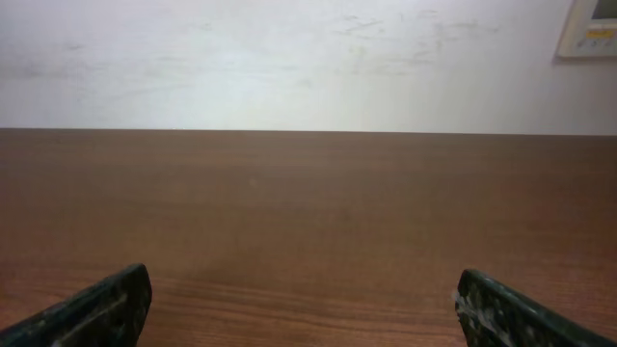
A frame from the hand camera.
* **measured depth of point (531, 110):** 562 mm
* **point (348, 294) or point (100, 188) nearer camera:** point (348, 294)
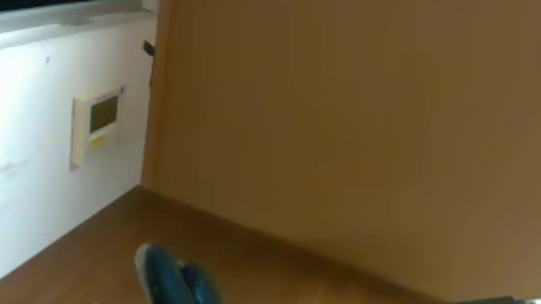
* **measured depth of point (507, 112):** 859 mm
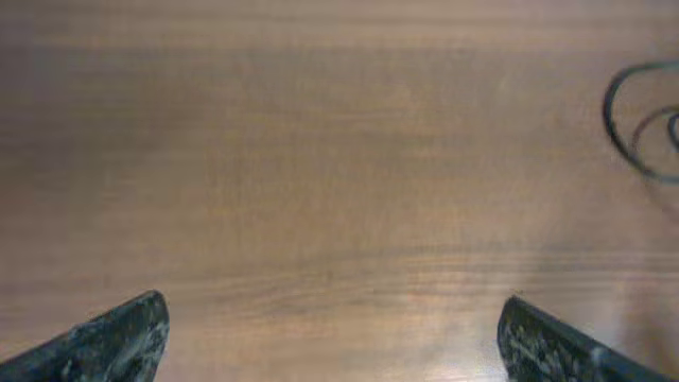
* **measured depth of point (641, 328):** 325 mm
